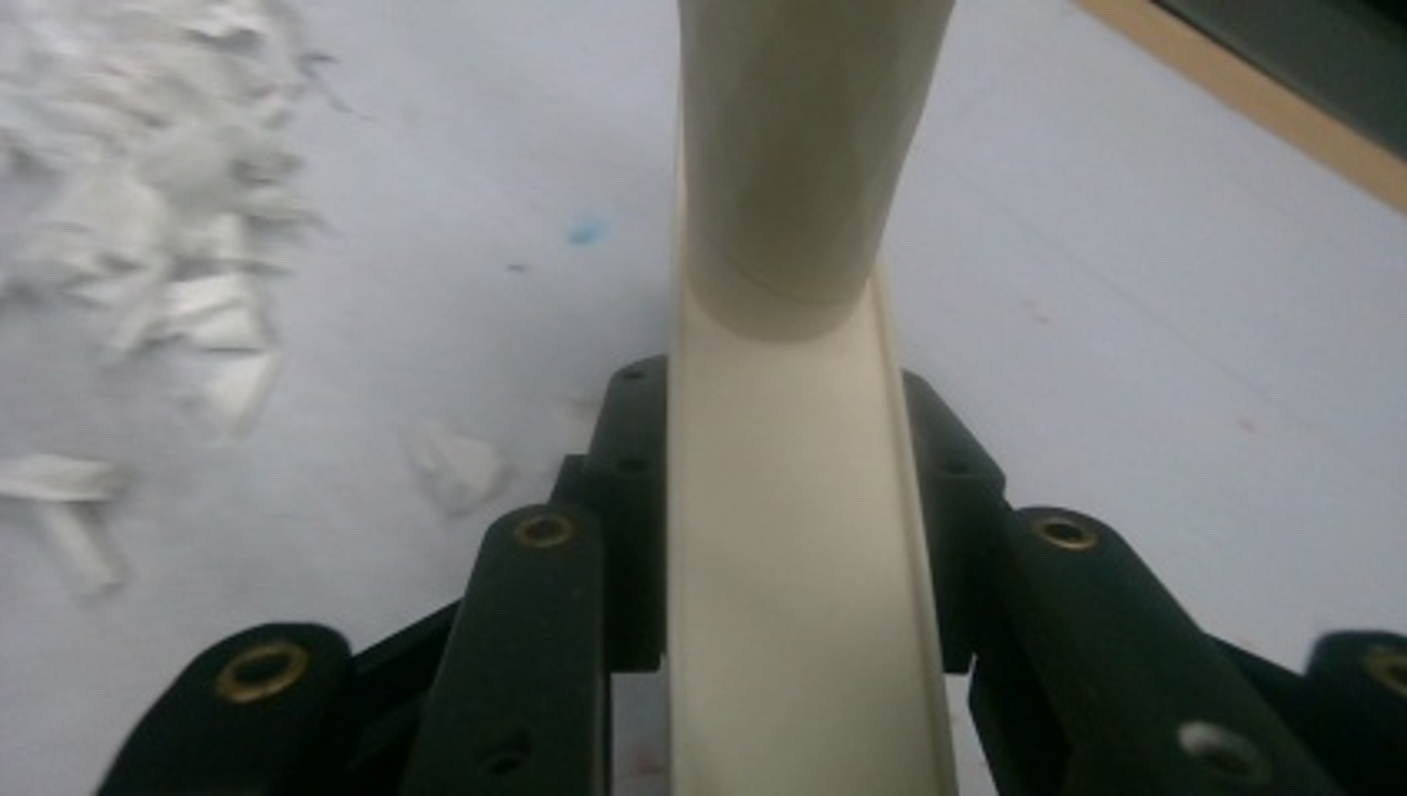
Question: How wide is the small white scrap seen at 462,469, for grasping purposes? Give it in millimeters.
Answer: 16 millimeters or so.

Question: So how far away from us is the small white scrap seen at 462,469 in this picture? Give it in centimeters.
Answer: Approximately 15.8 centimeters.

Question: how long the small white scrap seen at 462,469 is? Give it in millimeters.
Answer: around 23 millimeters

